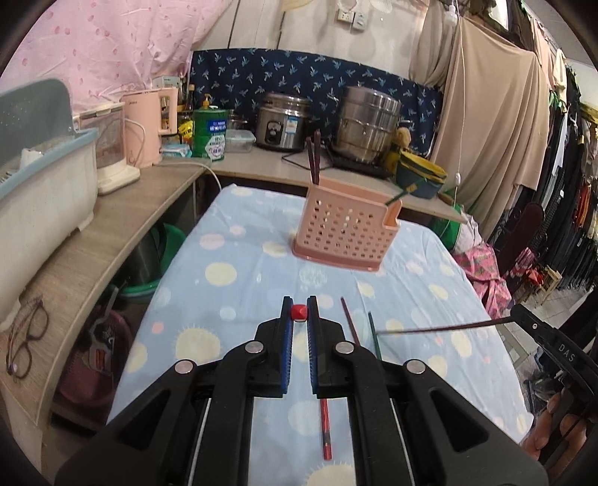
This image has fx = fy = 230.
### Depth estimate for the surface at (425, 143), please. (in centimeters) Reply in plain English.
The estimated depth of the surface at (425, 143) from the camera is 106 cm.

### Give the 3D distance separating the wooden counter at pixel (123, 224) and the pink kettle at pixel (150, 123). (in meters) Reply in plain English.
The actual distance between the wooden counter at pixel (123, 224) and the pink kettle at pixel (150, 123) is close to 0.37 m.

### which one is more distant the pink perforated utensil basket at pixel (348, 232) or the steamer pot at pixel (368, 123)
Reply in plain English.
Of the pink perforated utensil basket at pixel (348, 232) and the steamer pot at pixel (368, 123), the one farther from the camera is the steamer pot.

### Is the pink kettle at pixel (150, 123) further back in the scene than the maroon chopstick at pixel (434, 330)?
Yes

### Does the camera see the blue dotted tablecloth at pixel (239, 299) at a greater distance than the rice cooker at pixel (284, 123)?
No

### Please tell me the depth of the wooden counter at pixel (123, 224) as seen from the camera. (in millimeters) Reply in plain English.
In camera coordinates, the wooden counter at pixel (123, 224) has a depth of 340 mm.

